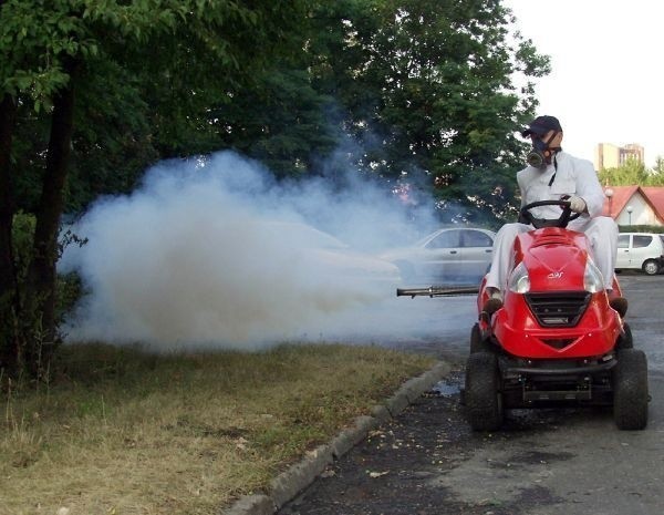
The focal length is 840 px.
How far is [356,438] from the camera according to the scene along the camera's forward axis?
6527 mm

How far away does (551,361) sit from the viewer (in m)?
6.16

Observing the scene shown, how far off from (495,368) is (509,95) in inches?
978

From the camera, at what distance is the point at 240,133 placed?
2203 cm

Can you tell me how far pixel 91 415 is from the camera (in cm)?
624

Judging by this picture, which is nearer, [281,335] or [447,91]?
[281,335]

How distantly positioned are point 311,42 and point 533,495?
221 inches

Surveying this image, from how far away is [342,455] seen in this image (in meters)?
6.15

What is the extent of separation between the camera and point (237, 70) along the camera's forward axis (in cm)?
754

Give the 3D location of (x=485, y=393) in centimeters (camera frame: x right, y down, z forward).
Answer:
(115, 102, 631)

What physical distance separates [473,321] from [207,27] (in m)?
9.53

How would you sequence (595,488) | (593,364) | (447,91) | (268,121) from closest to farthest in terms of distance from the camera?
(595,488) → (593,364) → (268,121) → (447,91)

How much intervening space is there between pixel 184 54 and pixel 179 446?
3.44m

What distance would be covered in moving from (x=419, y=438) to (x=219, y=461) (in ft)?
6.78

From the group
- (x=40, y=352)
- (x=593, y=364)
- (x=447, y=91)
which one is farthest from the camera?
(x=447, y=91)

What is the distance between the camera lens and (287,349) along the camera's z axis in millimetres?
9742

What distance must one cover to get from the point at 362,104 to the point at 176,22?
2397 centimetres

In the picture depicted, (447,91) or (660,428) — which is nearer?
(660,428)

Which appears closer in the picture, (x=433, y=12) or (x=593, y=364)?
(x=593, y=364)

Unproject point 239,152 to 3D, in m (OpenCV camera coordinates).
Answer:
(-2.36, -2.69, 21.61)

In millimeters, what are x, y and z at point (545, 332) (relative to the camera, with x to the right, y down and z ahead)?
(1540, 544, 6105)

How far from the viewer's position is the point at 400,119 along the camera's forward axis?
29656 mm

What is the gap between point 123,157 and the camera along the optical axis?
17484 millimetres
